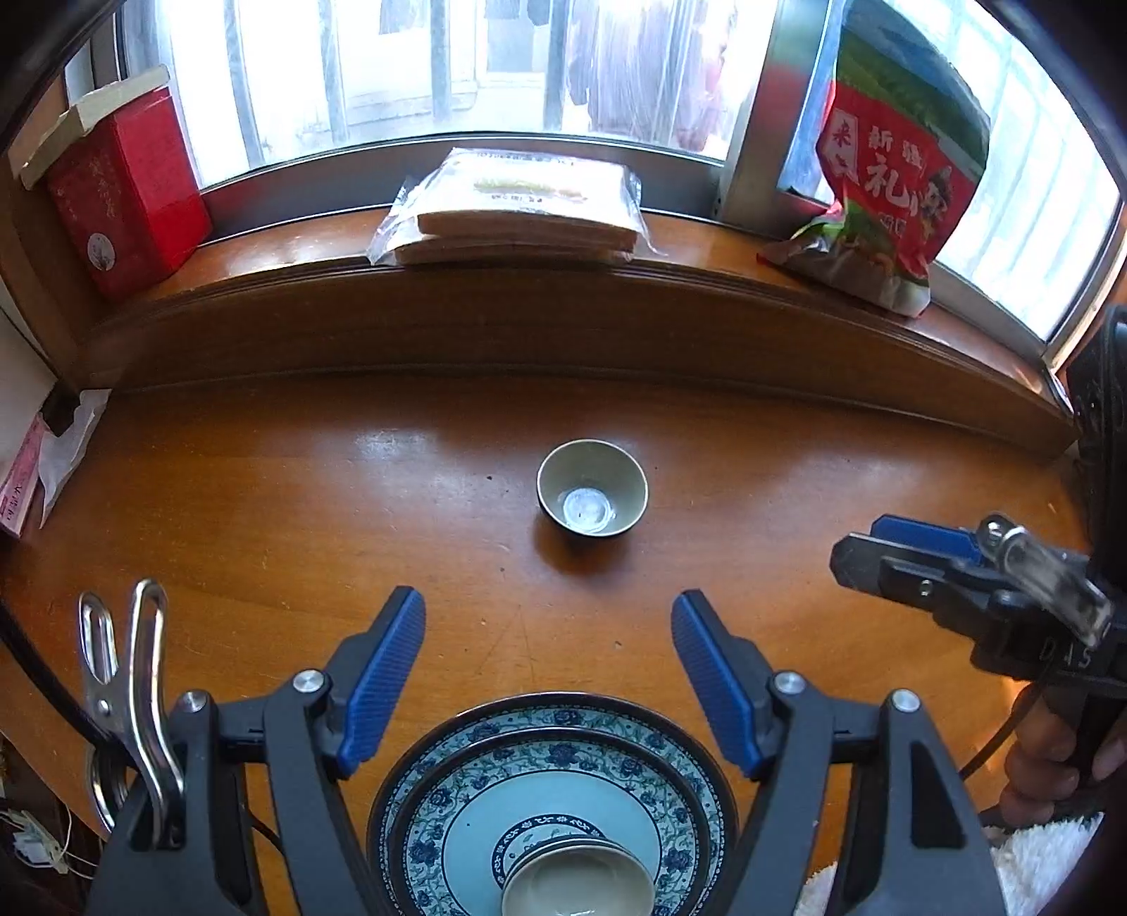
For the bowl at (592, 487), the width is 6.1 cm.
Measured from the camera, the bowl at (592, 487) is 25.7 cm away.
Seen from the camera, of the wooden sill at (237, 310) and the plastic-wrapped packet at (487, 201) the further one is the wooden sill.
